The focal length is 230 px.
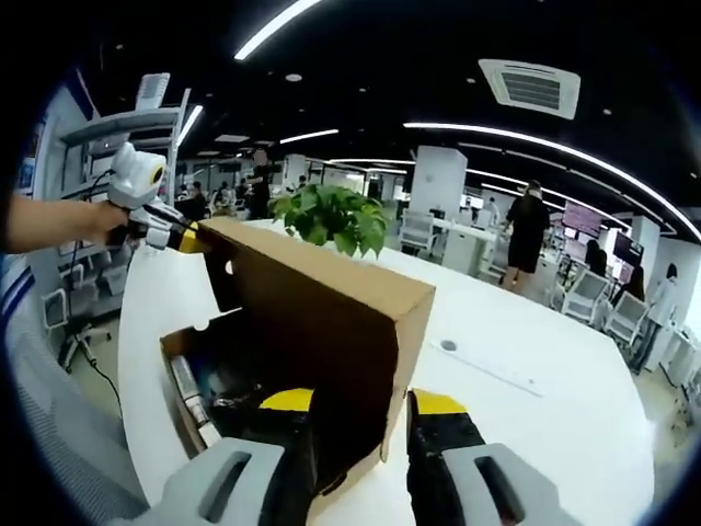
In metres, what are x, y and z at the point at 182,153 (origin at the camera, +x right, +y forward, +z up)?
(-4.580, 3.970, 3.273)

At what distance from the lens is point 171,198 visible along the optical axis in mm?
1409

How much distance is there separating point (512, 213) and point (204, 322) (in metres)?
2.945

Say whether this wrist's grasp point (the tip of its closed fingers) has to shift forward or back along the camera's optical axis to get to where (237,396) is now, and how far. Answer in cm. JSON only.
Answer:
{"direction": "forward", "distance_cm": 9.8}

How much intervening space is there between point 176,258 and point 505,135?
15.460ft

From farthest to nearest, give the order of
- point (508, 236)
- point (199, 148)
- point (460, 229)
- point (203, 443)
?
1. point (199, 148)
2. point (460, 229)
3. point (508, 236)
4. point (203, 443)

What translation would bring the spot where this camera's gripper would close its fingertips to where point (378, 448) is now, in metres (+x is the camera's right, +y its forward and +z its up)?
(0.005, 0.039, -0.094)

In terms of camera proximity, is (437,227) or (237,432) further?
(437,227)

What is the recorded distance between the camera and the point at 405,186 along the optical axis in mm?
5411

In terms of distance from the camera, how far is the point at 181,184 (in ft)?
13.808

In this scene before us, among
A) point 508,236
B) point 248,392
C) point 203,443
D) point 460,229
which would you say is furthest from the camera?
point 460,229

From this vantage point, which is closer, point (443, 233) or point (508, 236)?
point (508, 236)

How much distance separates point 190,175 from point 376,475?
6724mm

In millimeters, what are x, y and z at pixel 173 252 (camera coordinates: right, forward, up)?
(-847, 797, 129)

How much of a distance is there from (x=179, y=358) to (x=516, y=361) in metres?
0.654

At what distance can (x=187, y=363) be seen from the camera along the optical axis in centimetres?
25.4

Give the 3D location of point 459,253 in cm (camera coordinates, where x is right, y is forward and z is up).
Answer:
(134.8, 293.6, 36.9)

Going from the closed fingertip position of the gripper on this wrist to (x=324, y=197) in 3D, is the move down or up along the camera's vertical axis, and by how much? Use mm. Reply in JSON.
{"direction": "up", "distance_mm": 277}

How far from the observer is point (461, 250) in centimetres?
291.0

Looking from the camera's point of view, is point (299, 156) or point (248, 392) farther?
point (299, 156)

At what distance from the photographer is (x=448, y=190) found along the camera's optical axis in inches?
196.77

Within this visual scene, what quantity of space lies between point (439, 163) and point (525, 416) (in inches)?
228.03

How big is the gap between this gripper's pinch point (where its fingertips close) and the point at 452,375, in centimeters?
32.5

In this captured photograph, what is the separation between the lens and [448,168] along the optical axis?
4.859 metres

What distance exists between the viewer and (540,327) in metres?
0.582

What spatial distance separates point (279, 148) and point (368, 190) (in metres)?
2.735

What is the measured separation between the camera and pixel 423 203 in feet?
17.158
